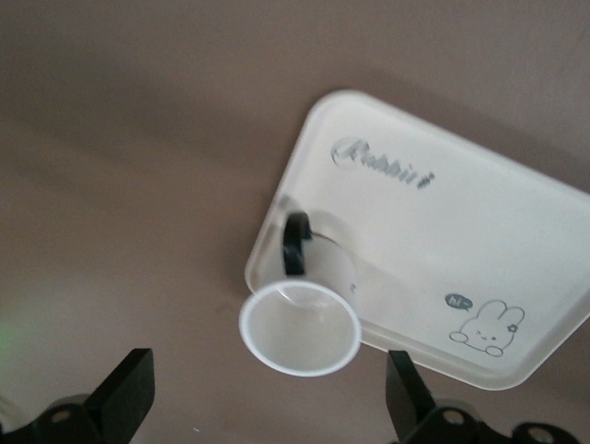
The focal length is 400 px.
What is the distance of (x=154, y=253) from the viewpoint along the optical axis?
0.400 metres

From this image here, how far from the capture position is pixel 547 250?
34.5 centimetres

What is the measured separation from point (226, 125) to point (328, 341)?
0.680 feet

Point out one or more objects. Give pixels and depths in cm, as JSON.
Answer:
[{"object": "cup", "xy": [302, 325], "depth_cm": 37.6}]

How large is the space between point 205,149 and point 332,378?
0.287m

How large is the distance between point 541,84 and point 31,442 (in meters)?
0.351

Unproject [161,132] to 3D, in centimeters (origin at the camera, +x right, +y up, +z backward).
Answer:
(-11.6, 7.8, -34.3)

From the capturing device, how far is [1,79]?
339mm

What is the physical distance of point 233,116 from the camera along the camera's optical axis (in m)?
0.329

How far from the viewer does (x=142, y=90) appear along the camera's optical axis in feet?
1.078

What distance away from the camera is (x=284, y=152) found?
337mm

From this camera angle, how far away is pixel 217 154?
34.6 centimetres

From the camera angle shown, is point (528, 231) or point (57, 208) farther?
point (57, 208)

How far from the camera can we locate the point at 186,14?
299mm

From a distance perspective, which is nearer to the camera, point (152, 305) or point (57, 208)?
point (57, 208)

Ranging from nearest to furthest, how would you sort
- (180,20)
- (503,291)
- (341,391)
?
(180,20)
(503,291)
(341,391)

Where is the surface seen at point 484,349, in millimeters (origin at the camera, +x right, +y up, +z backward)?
(194, -130, -401)

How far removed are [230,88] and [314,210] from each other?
0.412 feet
